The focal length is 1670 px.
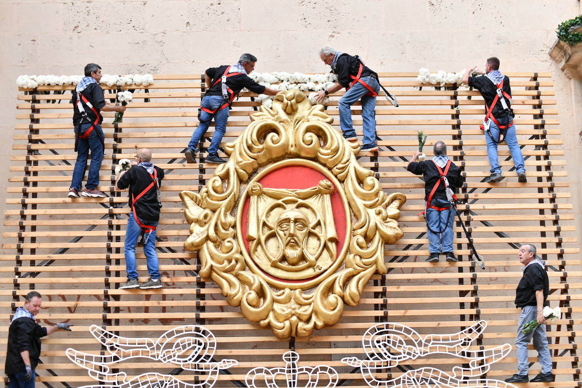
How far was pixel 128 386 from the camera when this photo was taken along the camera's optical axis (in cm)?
1647

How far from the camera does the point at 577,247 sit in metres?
18.6

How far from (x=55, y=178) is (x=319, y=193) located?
2977 mm

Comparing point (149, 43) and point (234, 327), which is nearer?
point (234, 327)

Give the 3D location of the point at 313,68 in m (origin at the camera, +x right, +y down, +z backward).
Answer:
(0.27, -1.48, -19.61)

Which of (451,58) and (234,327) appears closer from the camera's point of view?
(234,327)

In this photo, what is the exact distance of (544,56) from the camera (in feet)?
65.1

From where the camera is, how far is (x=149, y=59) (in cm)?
1975

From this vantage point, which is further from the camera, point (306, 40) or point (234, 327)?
point (306, 40)

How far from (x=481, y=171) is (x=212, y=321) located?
345cm

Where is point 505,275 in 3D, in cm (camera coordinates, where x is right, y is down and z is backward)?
(222, 84, -1725)

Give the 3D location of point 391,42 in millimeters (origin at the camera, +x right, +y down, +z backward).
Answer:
(1190, -1799, -19797)

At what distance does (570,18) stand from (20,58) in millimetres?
6592

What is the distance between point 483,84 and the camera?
18219 mm

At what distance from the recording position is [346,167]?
56.9 ft

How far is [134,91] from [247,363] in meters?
4.12

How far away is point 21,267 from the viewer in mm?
17234

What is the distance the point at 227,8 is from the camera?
20016 mm

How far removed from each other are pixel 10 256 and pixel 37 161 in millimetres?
1429

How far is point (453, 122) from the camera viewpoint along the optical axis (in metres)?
18.2

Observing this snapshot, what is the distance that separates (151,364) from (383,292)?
2443mm
